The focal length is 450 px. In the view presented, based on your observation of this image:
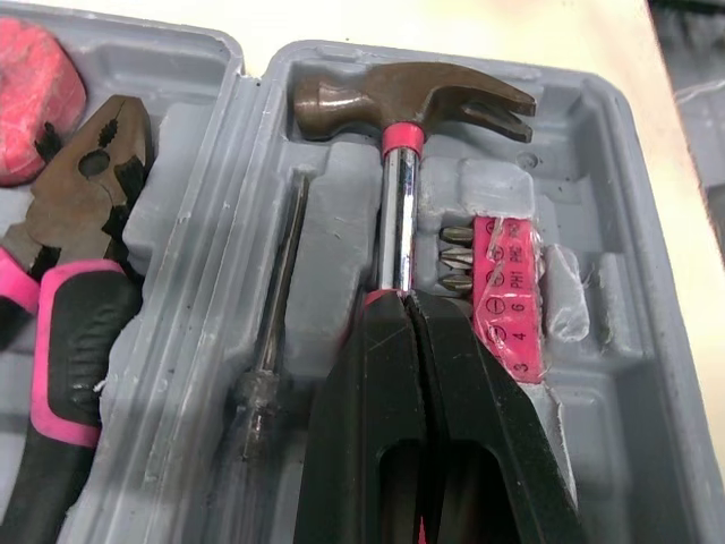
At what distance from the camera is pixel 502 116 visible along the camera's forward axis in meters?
0.140

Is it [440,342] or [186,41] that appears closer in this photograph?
[440,342]

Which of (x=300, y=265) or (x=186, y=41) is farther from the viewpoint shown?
(x=186, y=41)

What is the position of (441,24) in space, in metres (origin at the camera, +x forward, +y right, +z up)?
(0.187, 0.033, 0.105)

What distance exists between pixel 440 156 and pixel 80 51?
123 millimetres

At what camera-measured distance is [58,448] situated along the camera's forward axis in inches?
3.68

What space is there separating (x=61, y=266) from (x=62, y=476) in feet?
0.158

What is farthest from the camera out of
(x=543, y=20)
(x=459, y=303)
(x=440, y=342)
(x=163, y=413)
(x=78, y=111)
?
(x=543, y=20)

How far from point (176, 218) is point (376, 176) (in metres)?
0.058

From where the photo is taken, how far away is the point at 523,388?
10.6 centimetres

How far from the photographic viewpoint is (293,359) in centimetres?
11.0

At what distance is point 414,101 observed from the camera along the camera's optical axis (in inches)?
5.43

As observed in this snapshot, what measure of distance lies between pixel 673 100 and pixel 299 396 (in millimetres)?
187

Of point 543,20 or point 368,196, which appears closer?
point 368,196

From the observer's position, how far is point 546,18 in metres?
0.197

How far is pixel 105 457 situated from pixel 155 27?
13.2 centimetres

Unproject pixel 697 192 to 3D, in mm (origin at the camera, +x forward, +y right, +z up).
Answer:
(155, 117, 28)

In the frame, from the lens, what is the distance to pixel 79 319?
0.343ft

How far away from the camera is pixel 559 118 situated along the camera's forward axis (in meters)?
0.155

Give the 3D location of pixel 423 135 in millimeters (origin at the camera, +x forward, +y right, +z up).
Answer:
(138, 18, 42)

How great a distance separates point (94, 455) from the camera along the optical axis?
95 mm

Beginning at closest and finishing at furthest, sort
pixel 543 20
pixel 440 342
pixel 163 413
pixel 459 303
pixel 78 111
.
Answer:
pixel 440 342 → pixel 163 413 → pixel 459 303 → pixel 78 111 → pixel 543 20
